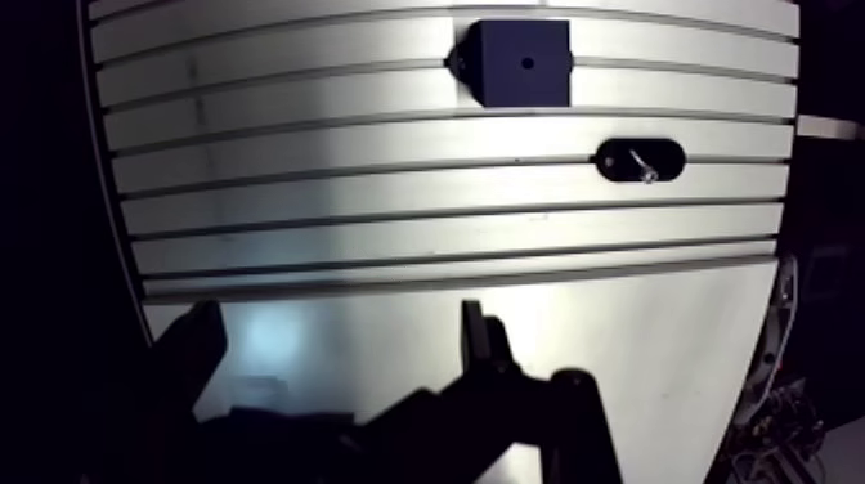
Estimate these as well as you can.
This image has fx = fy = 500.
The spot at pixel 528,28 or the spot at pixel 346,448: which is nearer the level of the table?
The spot at pixel 528,28 is lower.
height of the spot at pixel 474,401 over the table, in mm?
Its height is 386 millimeters.
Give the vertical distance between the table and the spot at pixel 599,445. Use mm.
It's 402 millimeters up.
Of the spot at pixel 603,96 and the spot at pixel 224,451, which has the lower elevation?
It's the spot at pixel 603,96.
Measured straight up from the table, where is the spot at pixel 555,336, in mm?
It's 0 millimeters up.
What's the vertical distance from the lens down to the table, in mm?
It's 473 millimeters up.
